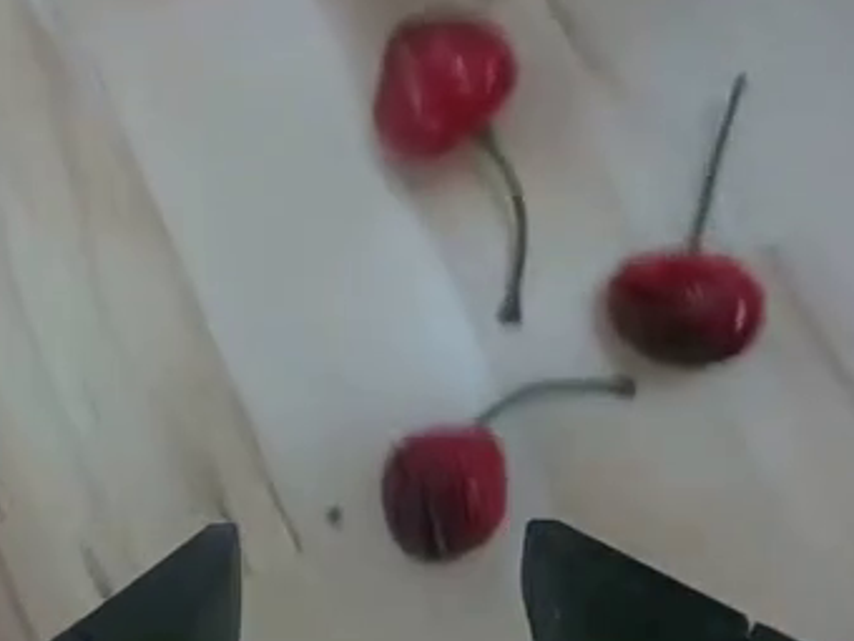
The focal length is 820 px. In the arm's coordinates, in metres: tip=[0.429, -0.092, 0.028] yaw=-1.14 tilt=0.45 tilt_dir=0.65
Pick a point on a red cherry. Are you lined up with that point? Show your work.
Red cherry: pixel (445, 461)
Going straight down, the gripper lands at: (388, 536)
Offset right in the image: about 0.009 m
Offset up in the image: about 0.012 m
Image right, in the arm's axes = (cos(yaw), sin(yaw)) = (cos(-1.14), sin(-1.14)) = (0.418, -0.909)
Image up, in the arm's axes = (-sin(yaw), cos(yaw)) = (0.909, 0.418)
Move = offset right * image right + offset up * image up = 0.009 * (0.418, -0.909) + 0.012 * (0.909, 0.418) = (0.015, -0.003) m
New position = tip + move = (0.429, -0.092) + (0.015, -0.003) = (0.444, -0.095) m
Distance to move = sqrt(0.015^2 + (-0.003)^2) = 0.015 m
Lined up (within 0.02 m)? 0.015 < 0.02, so yes
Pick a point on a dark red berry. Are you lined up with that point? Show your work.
Dark red berry: pixel (686, 297)
Going straight down, the gripper lands at: (388, 536)
Offset right in the image: about 0.048 m
Offset up in the image: about 0.038 m
Image right, in the arm's axes = (cos(yaw), sin(yaw)) = (cos(-1.14), sin(-1.14)) = (0.418, -0.909)
Image up, in the arm's axes = (-sin(yaw), cos(yaw)) = (0.909, 0.418)
Move = offset right * image right + offset up * image up = 0.048 * (0.418, -0.909) + 0.038 * (0.909, 0.418) = (0.055, -0.028) m
New position = tip + move = (0.429, -0.092) + (0.055, -0.028) = (0.484, -0.120) m
Distance to move = sqrt(0.055^2 + (-0.028)^2) = 0.062 m
Lined up (within 0.02 m)? 0.062 >= 0.02, so no
